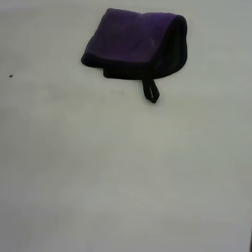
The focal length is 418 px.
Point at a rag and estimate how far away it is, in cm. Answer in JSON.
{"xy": [135, 46], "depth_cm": 57.9}
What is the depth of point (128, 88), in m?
0.556
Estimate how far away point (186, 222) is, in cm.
46.7
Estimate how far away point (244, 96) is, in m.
0.549
